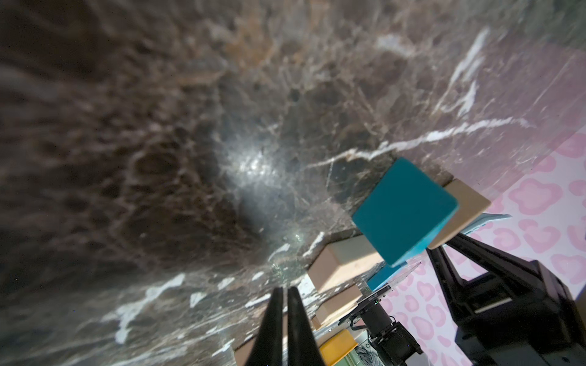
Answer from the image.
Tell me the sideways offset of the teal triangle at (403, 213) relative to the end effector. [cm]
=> 5.2 centimetres to the right.
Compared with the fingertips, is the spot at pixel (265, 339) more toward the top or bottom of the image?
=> Bottom.
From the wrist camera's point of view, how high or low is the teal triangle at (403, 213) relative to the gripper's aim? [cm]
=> 3.5 centimetres up.
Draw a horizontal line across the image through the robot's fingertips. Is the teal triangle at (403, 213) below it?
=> No.
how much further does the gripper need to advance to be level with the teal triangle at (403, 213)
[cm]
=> About 1.4 centimetres.
